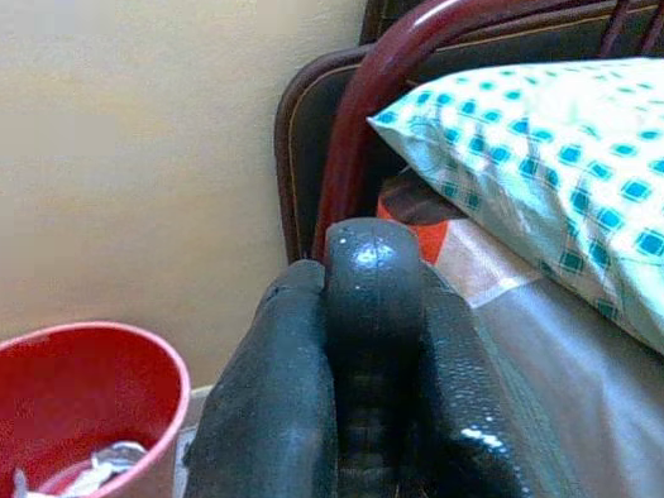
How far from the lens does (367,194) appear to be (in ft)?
1.928

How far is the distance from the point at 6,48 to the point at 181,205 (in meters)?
0.242

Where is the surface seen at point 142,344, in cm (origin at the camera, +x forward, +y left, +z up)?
(67.8, 25.5, -12.9)

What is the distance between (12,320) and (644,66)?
30.31 inches

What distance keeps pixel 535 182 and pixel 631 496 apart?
0.719 feet

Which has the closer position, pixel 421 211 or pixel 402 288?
pixel 402 288

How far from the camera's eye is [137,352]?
2.245 feet

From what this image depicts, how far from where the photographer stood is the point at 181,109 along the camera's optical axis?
57.3 cm

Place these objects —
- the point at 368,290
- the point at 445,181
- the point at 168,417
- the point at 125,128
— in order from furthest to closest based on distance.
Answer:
the point at 168,417, the point at 125,128, the point at 445,181, the point at 368,290

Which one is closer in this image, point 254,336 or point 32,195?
point 254,336

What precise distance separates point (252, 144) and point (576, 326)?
41.9cm

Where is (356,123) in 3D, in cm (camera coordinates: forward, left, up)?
(53.3, -2.5, 13.1)

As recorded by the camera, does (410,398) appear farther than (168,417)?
No

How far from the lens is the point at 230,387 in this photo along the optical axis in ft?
0.204

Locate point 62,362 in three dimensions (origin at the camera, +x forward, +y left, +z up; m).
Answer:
(0.675, 0.363, -0.153)

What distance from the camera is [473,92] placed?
1.490ft

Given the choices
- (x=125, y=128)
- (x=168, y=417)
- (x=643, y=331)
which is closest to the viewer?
(x=643, y=331)

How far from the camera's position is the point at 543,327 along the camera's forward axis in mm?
385

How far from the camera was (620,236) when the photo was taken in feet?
1.089

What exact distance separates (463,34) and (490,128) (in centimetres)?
16.0

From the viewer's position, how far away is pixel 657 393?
32.8 cm

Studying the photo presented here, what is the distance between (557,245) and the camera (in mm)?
372

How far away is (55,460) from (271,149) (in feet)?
1.808
